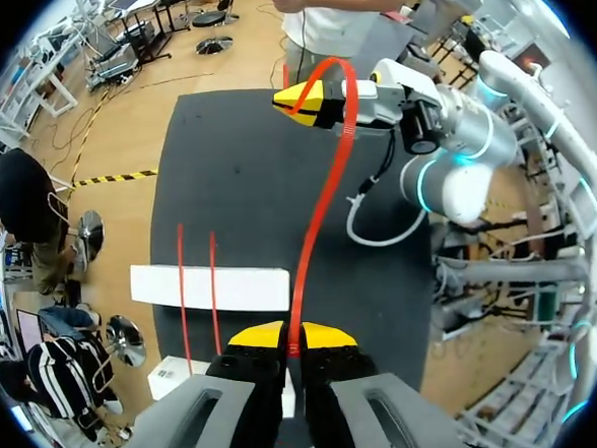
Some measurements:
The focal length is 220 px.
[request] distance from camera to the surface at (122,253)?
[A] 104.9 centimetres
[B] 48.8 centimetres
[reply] [A]
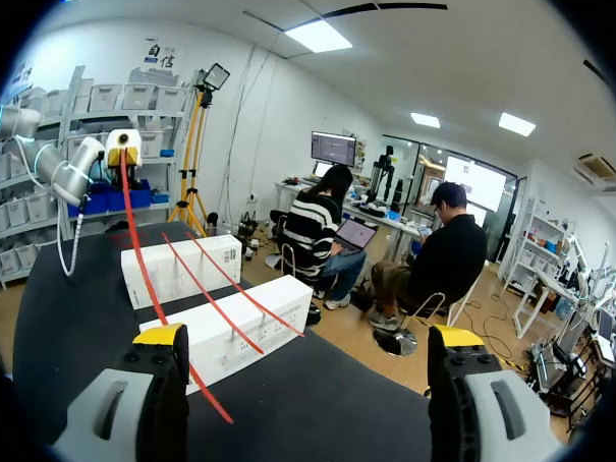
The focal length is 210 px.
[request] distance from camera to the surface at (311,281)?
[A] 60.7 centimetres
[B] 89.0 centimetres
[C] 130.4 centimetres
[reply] [C]
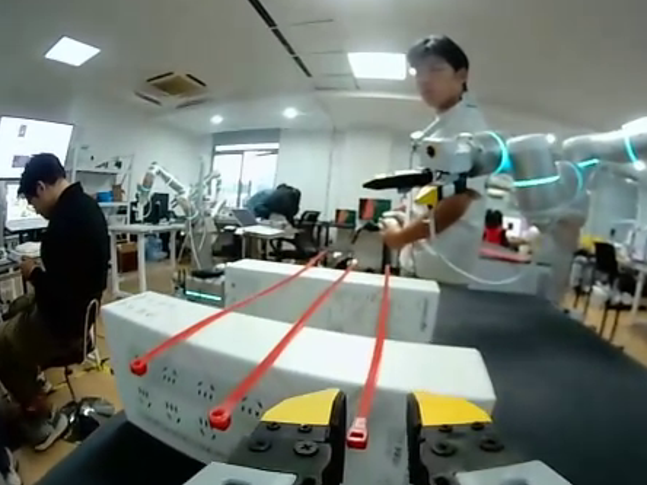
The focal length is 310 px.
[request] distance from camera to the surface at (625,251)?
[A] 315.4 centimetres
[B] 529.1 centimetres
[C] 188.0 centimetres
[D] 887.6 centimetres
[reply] [A]
